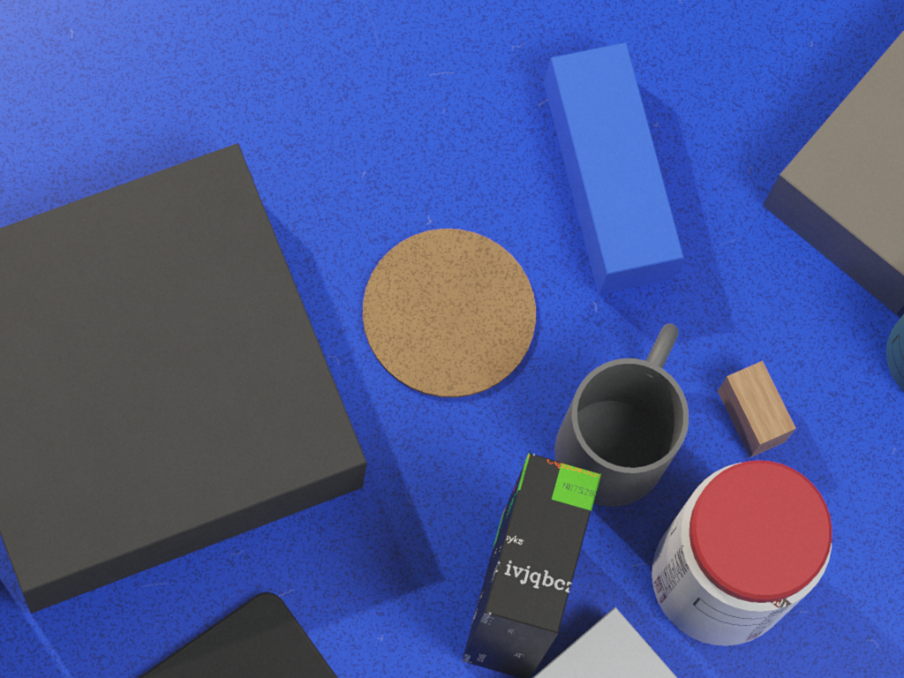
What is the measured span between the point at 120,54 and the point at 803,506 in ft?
1.65

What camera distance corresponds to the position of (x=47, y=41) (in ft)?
5.89

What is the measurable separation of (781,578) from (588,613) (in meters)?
0.17

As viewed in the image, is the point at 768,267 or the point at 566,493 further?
the point at 768,267

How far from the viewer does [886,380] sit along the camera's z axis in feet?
5.83

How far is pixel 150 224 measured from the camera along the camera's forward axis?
1.70 m

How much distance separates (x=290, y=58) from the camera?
5.916ft

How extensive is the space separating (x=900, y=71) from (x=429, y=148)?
28.2 centimetres

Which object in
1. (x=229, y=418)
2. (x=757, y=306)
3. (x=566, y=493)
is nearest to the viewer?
(x=566, y=493)

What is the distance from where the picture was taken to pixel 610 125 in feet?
5.77

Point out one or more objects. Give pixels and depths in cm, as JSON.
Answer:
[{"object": "box", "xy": [531, 567], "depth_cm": 156.2}, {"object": "jar", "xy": [742, 553], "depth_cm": 159.7}]

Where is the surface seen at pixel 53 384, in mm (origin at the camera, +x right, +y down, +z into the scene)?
(-222, 25, 1672)

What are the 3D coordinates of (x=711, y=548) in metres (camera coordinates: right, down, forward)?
(0.137, 0.111, 1.596)

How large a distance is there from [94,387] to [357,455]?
0.497 ft

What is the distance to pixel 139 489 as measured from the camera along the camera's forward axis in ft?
5.45

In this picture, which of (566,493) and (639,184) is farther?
(639,184)

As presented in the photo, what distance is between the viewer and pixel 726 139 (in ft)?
5.93

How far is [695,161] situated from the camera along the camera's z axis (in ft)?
5.92
